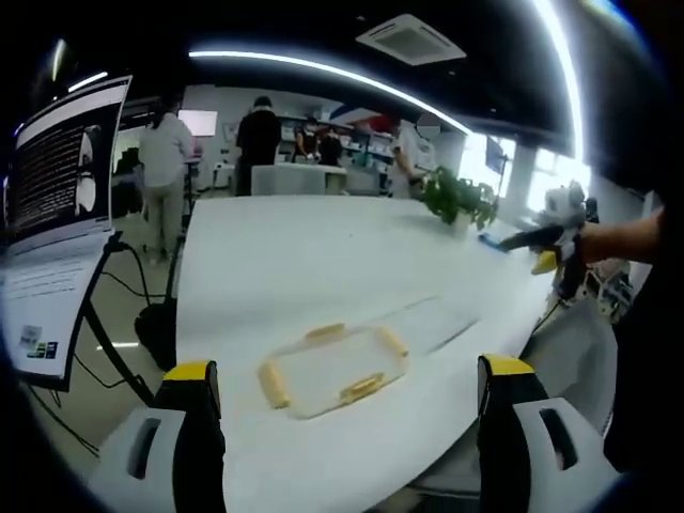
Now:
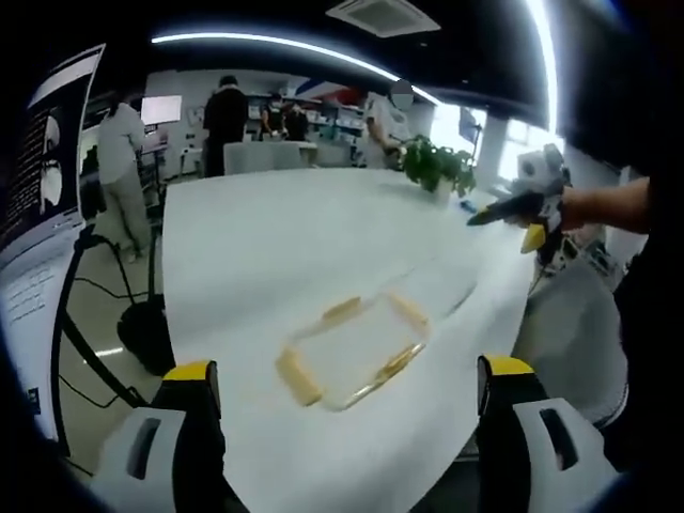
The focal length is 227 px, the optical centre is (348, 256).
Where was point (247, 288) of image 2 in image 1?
[249, 303]
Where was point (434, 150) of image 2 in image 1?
[454, 182]
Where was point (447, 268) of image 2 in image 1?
[446, 303]
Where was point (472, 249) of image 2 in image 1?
[479, 285]
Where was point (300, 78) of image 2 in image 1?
[334, 103]
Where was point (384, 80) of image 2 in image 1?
[415, 108]
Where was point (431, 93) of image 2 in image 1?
[461, 122]
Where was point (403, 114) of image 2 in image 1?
[430, 145]
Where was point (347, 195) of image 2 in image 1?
[364, 224]
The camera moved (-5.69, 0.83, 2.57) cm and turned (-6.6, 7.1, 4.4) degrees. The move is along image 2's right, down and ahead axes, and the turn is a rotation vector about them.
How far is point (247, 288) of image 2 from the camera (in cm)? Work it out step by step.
In image 1: (249, 303)
Lens distortion: too large to triangulate
Depth ≈ 32.9 cm
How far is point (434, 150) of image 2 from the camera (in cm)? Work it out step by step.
In image 1: (454, 182)
Lens distortion: too large to triangulate
Depth ≈ 90.5 cm
